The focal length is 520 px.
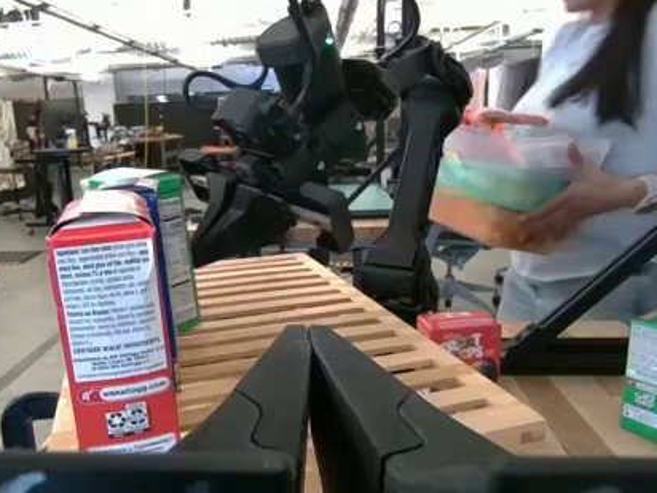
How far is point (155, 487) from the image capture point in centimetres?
3.3

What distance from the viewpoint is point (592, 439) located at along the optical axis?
544 mm

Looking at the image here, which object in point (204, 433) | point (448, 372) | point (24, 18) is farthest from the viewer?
point (24, 18)

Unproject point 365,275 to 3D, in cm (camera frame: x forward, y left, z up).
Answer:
(65.2, -4.4, -3.6)

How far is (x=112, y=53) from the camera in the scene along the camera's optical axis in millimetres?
4909

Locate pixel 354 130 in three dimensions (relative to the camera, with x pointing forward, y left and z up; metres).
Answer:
(0.472, -0.022, 0.104)

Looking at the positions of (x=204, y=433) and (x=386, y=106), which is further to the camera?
(x=386, y=106)

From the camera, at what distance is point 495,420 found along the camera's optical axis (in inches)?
10.97

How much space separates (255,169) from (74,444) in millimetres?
246

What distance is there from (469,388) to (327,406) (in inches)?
9.74

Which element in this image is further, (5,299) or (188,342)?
(5,299)

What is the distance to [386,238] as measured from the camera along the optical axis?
65.8cm

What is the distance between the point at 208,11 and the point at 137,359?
5.424 m

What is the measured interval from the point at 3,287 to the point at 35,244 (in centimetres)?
119.8

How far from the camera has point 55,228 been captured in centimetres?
18.2

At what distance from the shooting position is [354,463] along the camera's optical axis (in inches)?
2.79

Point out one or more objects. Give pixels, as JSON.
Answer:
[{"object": "container", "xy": [517, 177]}, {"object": "shelf", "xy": [308, 315]}]

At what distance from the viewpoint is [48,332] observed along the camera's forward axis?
2.964 m
